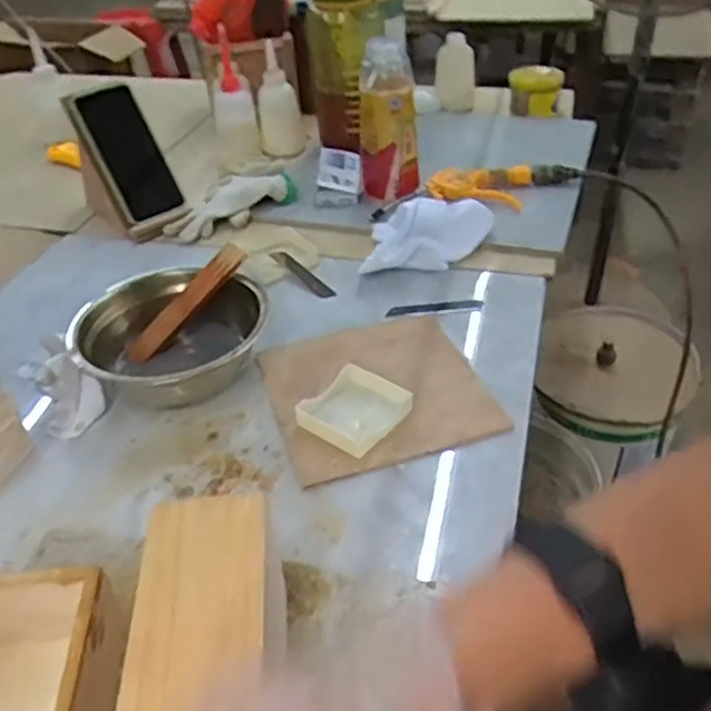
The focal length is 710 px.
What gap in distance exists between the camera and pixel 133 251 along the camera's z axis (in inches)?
34.70

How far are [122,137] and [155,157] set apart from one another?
0.046 meters

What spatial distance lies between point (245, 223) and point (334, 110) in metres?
0.231

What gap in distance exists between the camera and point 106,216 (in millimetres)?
930

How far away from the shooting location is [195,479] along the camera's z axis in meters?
0.566

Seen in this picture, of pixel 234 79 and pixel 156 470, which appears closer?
pixel 156 470

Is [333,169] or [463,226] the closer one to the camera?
[463,226]

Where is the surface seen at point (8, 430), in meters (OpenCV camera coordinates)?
(-0.271, 0.059, 0.555)

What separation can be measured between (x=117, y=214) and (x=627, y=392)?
91.2 cm

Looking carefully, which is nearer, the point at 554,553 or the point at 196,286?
the point at 554,553

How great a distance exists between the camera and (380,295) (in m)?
0.753

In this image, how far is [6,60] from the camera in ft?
6.066

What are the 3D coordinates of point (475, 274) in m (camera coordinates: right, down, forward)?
(0.131, -0.089, 0.779)

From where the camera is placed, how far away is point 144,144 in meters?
0.907

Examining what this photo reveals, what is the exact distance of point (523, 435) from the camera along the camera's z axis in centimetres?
58.1

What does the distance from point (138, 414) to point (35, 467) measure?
0.094 meters

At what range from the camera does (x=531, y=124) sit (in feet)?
3.679

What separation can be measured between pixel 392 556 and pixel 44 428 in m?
0.333

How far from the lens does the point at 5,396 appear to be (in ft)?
1.757

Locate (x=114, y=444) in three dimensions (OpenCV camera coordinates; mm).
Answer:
(-207, 76, 609)

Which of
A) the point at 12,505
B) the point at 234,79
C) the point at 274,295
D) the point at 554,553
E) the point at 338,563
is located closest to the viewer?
the point at 554,553

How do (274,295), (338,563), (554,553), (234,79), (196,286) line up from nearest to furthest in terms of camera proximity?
(554,553), (338,563), (196,286), (274,295), (234,79)

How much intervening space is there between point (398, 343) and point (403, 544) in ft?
0.788
